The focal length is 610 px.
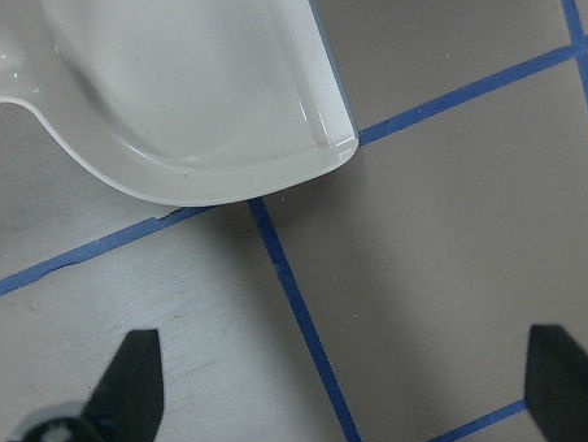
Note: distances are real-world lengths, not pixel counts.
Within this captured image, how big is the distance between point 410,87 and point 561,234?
15.3 cm

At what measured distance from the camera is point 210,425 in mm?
426

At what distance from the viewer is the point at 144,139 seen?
372 mm

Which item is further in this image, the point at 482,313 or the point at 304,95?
the point at 482,313

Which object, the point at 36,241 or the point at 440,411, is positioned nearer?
the point at 36,241

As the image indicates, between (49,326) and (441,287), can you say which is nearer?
(49,326)

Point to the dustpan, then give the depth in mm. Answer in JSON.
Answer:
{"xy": [171, 38], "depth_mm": 361}

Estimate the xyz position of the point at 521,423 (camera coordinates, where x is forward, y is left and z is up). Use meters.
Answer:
(0.460, -0.171, -0.152)

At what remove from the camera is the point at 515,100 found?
40.0 centimetres

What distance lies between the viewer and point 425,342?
43.3 centimetres

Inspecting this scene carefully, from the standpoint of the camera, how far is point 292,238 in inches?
15.83

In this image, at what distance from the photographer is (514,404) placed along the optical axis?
455 millimetres

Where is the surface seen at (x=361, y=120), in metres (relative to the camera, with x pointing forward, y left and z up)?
(0.390, -0.044, 0.065)

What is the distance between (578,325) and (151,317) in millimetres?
306

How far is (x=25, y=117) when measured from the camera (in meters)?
0.36

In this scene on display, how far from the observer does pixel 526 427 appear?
1.516 ft

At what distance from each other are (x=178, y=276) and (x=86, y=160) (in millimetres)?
113

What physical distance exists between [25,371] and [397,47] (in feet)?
1.04
